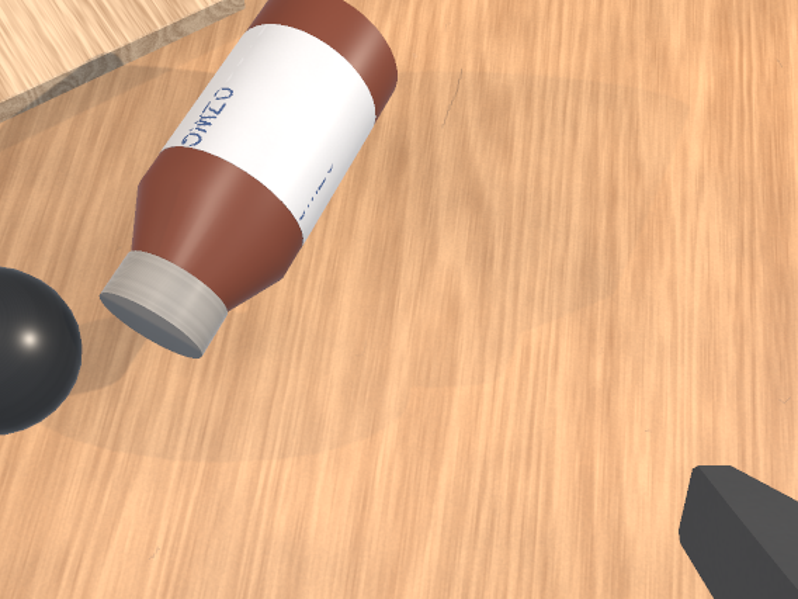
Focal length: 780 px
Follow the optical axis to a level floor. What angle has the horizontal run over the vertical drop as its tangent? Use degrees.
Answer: 24°
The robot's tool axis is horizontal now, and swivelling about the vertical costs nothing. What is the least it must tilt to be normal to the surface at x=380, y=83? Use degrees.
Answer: 21°
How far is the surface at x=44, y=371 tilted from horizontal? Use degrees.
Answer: 63°
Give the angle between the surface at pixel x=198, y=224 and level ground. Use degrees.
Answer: 27°
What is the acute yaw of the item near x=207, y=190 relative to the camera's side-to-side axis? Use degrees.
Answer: 65°
